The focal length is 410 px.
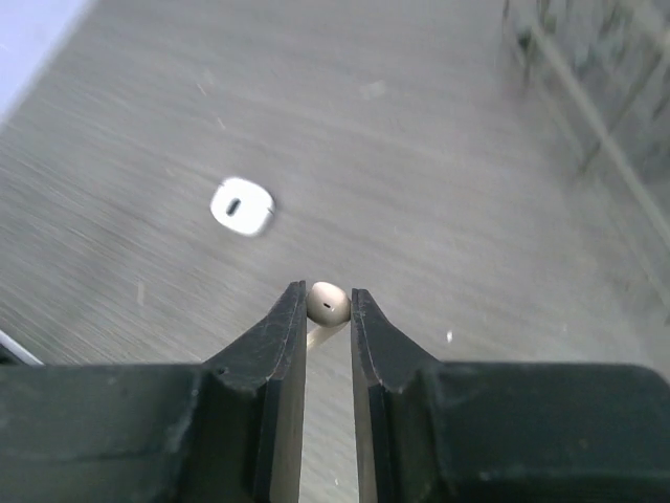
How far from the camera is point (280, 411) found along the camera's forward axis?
0.065 m

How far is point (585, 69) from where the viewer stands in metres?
0.346

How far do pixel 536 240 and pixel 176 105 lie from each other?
1.249 ft

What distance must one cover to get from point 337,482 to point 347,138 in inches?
11.18

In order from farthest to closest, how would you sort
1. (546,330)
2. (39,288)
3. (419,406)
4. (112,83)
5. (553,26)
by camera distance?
(112,83)
(39,288)
(553,26)
(546,330)
(419,406)

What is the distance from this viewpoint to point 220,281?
0.363m

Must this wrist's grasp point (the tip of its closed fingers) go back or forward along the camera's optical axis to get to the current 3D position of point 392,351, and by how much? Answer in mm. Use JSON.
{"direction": "back", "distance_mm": 62}

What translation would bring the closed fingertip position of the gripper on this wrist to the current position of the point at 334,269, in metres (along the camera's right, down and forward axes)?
(0.001, -0.002, 0.194)

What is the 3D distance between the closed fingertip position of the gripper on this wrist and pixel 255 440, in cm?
9.5

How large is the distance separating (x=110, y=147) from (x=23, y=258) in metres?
0.146

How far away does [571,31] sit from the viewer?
13.83 inches

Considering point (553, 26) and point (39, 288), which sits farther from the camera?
point (39, 288)

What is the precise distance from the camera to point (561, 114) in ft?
1.113

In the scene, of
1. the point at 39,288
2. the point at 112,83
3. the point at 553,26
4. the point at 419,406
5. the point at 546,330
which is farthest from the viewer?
the point at 112,83

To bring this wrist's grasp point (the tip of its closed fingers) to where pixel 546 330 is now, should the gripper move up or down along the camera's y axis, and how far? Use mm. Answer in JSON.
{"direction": "down", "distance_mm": 39}

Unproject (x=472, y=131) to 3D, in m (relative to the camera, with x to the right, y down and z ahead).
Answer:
(0.118, -0.103, 0.353)

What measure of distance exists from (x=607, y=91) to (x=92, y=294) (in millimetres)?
493

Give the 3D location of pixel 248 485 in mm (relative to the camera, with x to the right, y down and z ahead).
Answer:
(-13, 34, 58)

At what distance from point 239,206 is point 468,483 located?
34.5 cm

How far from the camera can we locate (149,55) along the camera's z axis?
476 mm

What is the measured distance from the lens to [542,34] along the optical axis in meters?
0.342

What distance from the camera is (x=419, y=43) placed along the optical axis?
15.48 inches

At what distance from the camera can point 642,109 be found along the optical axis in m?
0.324

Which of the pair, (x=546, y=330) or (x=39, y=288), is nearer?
(x=546, y=330)

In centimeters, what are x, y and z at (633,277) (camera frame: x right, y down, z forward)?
(21.3, 1.9, 29.1)

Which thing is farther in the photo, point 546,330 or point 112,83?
point 112,83

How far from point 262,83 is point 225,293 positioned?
221 millimetres
